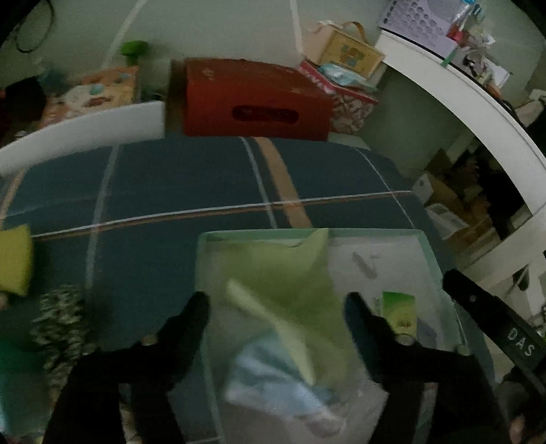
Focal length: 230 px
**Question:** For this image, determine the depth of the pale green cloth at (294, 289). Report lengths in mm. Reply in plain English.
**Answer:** Estimated at 189 mm.

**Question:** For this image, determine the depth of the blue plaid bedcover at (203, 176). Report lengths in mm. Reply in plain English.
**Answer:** Estimated at 261 mm.

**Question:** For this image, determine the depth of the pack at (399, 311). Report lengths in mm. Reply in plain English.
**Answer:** Estimated at 189 mm.

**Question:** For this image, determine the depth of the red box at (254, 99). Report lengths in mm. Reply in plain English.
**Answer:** Estimated at 391 mm.

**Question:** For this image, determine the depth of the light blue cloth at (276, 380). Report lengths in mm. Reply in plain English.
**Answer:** Estimated at 128 mm.

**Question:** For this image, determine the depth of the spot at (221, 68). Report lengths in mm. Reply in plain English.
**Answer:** Estimated at 418 mm.

